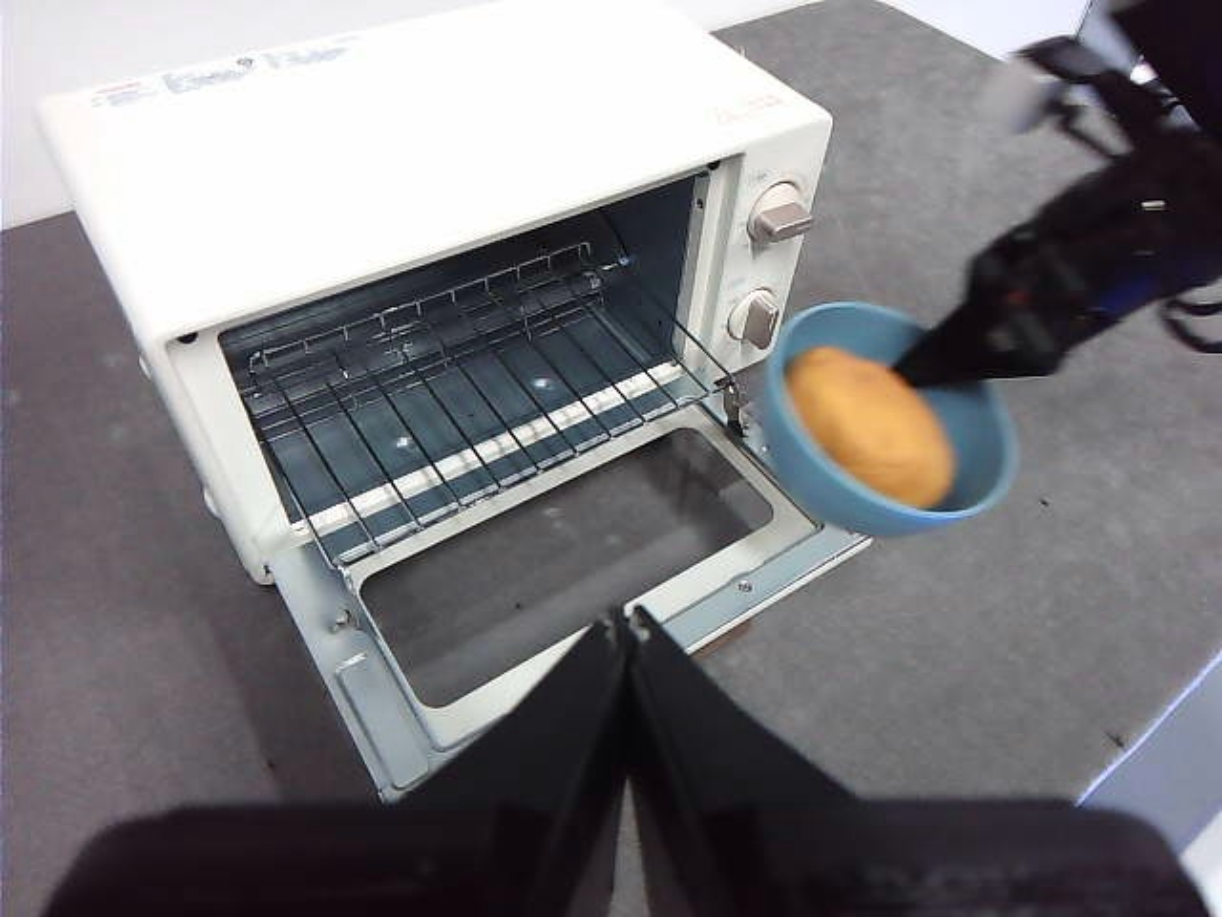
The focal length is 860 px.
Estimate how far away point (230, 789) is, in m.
0.422
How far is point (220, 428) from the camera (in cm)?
38.0
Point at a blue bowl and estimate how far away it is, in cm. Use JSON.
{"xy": [863, 329], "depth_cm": 46.8}
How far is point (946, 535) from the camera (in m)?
0.547
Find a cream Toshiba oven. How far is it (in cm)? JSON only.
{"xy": [516, 224], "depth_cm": 39.6}
